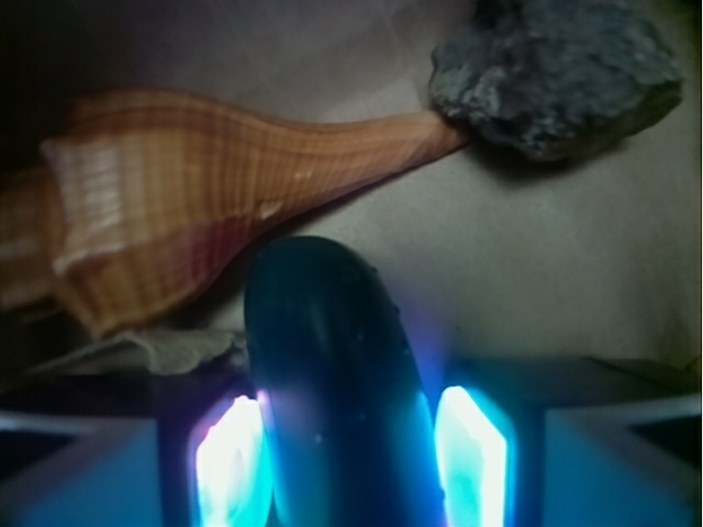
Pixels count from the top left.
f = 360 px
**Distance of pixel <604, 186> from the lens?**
~0.064 m

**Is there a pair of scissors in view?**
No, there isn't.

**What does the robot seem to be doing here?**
It seems to be picking up or putting down one of several objects on a pale surface.

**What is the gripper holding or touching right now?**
There is a dark green, rounded, elongated object between the gripper's jaws.

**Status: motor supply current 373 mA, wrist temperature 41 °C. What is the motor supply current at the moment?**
The motor supply current is 373 mA.

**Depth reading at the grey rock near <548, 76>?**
~0.043 m

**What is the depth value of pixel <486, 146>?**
~0.066 m

